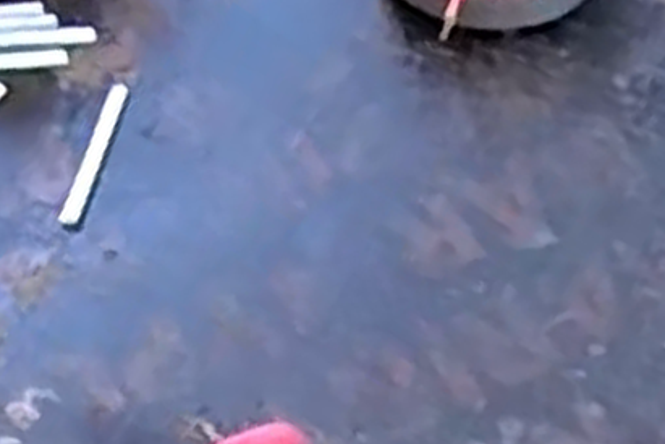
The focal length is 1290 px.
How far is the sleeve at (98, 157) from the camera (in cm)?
46.7
